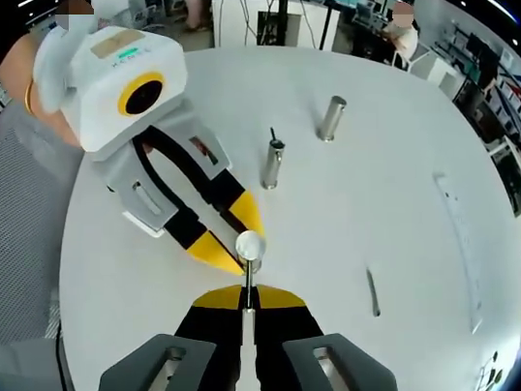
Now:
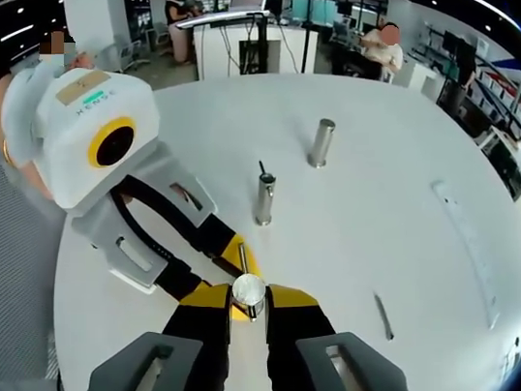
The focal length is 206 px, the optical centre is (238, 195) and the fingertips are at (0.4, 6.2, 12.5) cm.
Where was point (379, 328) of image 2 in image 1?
[367, 303]
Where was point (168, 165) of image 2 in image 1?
[189, 120]
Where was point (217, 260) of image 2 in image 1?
[224, 214]
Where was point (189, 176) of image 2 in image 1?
[208, 132]
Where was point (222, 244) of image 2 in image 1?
[231, 198]
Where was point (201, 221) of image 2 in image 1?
[215, 174]
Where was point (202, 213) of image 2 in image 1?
[217, 167]
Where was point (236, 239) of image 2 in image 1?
[245, 196]
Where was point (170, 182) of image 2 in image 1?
[190, 135]
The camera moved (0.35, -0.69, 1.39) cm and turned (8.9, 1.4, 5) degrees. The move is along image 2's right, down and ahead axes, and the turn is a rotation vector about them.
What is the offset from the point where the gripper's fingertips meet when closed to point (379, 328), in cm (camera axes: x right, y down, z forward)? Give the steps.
Same point in image 1: (367, 303)
Lens distortion: too large to triangulate
Estimated depth ≈ 12.9 cm
Right of the camera ≈ 13.4 cm
Down from the camera ≈ 12.7 cm
From the fingertips = (right, down, depth) − fingertips = (13.4, 12.7, 12.9) − (0.4, 6.2, 12.5) = (13.0, 6.5, 0.4) cm
Between the fingers? no
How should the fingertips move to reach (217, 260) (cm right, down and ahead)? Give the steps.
Same point in image 1: (224, 214)
Lens distortion: too large to triangulate
Estimated depth ≈ 13.4 cm
Right of the camera ≈ -1.4 cm
Down from the camera ≈ 4.5 cm
From the fingertips = (right, down, depth) − fingertips = (-1.4, 4.5, 13.4) − (0.4, 6.2, 12.5) = (-1.8, -1.7, 0.9) cm
Between the fingers? maybe
